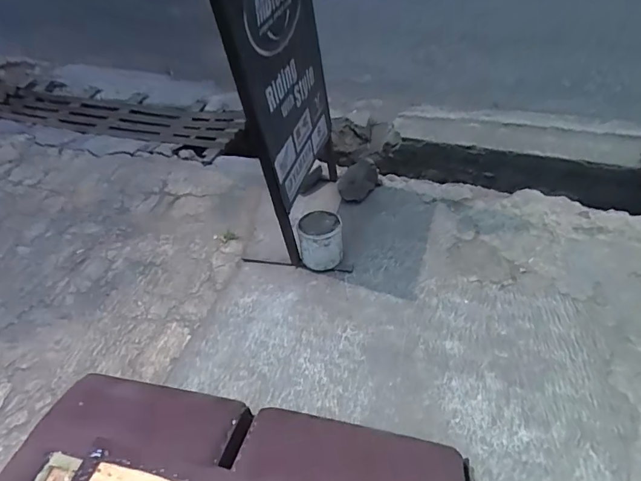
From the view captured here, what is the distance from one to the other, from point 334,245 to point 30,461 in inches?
44.43

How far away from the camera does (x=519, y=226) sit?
186.6 centimetres

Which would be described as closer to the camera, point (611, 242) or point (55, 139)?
point (611, 242)

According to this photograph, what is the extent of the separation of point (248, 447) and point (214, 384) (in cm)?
35.0

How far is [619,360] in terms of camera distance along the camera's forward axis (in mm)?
1395

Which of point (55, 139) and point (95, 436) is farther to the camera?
point (55, 139)

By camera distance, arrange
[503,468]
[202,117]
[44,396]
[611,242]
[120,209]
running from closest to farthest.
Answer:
[503,468] → [44,396] → [611,242] → [120,209] → [202,117]

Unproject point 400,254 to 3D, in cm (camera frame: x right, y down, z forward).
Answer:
(32.7, 5.8, 180.1)

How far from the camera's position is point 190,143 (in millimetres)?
2387

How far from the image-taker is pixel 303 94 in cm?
175.6

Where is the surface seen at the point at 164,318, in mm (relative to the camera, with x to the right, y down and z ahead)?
(-595, 299, 1674)

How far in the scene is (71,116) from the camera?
237.3cm

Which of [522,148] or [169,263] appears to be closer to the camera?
[169,263]

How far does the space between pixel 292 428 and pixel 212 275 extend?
31.60 inches

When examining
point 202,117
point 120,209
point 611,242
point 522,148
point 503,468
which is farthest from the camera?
point 202,117

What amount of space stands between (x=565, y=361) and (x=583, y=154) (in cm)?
140.7

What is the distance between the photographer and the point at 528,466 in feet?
3.967

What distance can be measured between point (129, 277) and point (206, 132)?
989 millimetres

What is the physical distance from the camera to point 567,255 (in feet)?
5.701

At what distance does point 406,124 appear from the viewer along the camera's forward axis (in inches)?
104.30

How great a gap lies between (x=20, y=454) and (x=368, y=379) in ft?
3.227

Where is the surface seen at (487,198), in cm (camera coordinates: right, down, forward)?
(77.1, -19.4, 202.2)

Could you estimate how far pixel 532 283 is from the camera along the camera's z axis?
164.7cm
